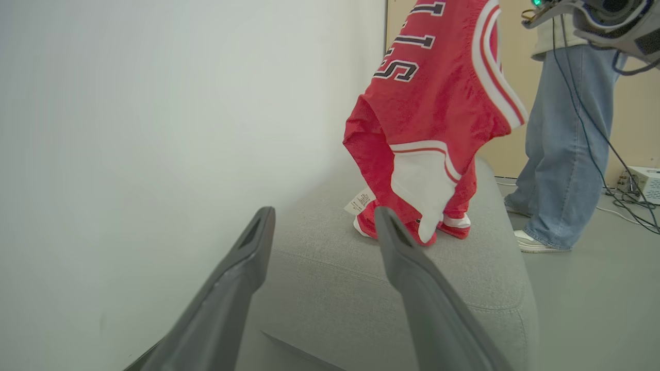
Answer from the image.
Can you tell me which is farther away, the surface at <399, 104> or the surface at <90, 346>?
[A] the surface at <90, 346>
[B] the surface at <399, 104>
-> [A]
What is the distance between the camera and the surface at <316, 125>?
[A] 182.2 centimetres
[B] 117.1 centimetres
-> [B]
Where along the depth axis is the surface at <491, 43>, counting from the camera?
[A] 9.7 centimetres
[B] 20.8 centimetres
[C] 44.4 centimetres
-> [B]
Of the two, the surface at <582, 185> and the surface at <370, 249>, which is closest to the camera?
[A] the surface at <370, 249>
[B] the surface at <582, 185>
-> [A]
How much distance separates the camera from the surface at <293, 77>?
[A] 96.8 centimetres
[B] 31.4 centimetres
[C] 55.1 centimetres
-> [A]
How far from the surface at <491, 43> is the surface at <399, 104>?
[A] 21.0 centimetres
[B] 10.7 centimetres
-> [B]
